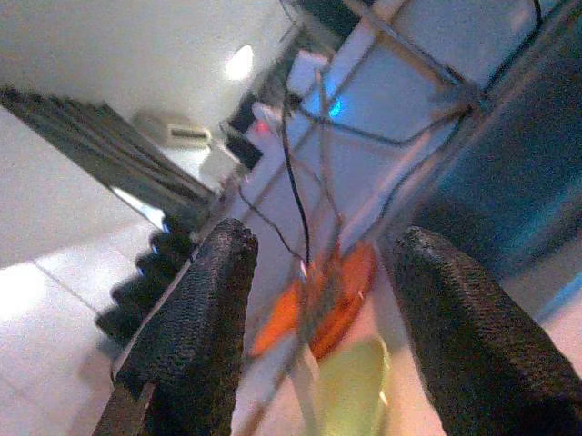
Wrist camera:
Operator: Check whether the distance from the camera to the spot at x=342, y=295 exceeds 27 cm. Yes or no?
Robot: yes
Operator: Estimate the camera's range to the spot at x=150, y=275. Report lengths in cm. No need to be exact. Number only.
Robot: 82
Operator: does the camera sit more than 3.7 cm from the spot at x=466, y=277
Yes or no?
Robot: yes
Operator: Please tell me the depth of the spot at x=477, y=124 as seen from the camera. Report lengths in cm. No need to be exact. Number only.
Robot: 52
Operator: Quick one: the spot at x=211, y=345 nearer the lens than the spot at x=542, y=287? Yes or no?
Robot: yes
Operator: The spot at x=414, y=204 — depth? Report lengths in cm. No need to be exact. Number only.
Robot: 54
